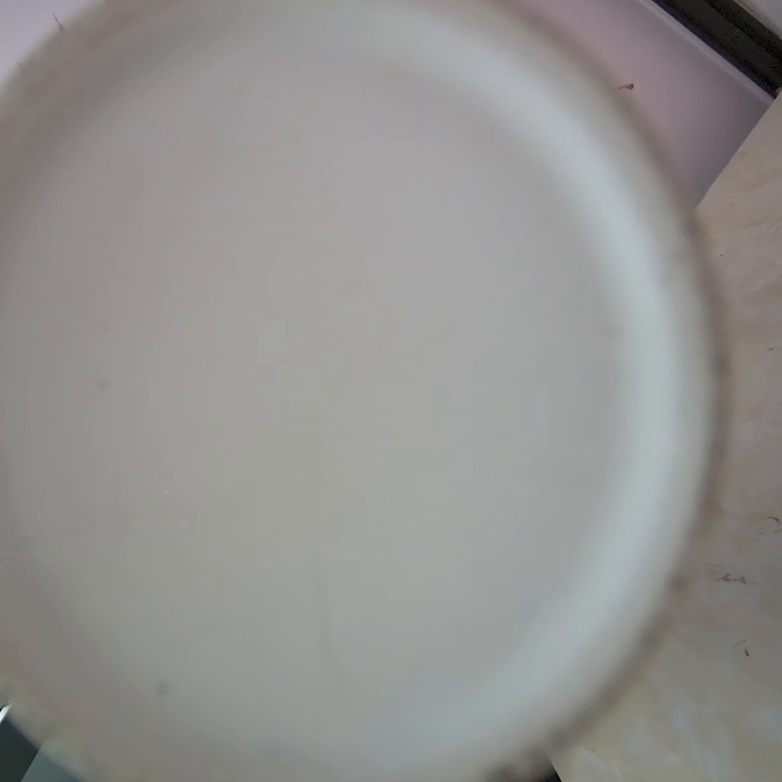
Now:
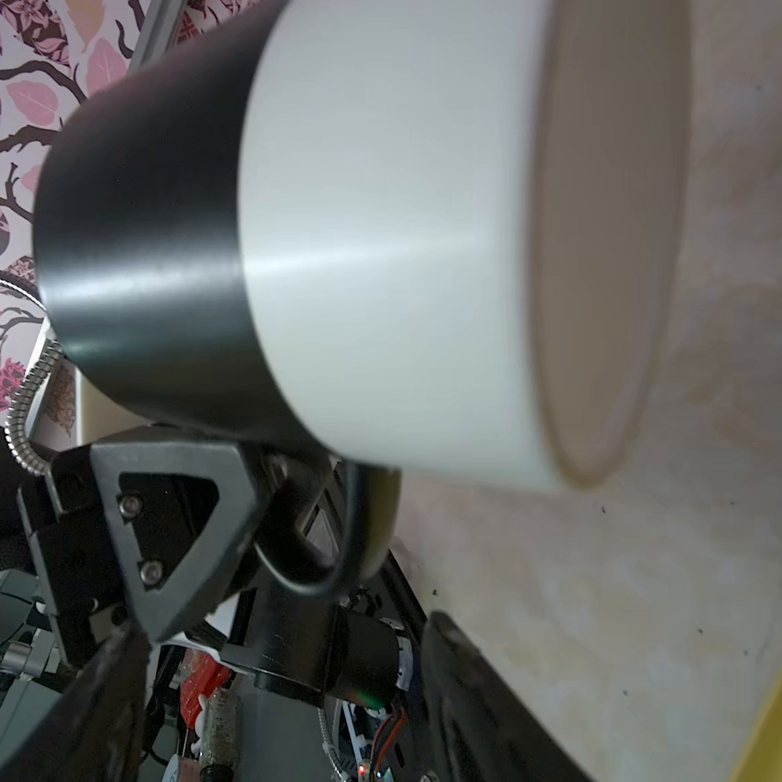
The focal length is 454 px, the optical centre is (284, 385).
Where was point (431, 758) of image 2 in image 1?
on the gripper
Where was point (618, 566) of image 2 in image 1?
[766, 714]
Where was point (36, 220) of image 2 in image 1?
moved
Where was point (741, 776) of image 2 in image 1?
out of view
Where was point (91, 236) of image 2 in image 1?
moved
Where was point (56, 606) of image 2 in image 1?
moved
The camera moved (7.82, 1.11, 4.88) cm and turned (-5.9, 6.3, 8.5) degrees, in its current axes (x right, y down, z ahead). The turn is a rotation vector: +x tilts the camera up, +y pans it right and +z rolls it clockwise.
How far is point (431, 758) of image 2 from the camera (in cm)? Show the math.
Same point in image 1: it moves with the camera, so can't triangulate
Depth ≈ 6.1 cm
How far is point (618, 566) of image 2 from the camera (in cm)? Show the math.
Same point in image 1: (766, 714)
Lens distortion: small, but non-square pixels can throw off triangulation
Depth ≈ 26.2 cm
